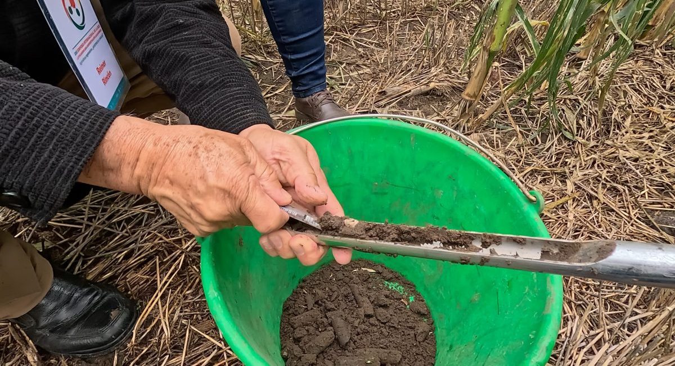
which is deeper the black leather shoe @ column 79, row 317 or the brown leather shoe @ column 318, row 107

The brown leather shoe

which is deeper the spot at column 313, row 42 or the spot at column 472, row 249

The spot at column 313, row 42

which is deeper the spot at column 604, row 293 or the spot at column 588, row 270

The spot at column 604, row 293

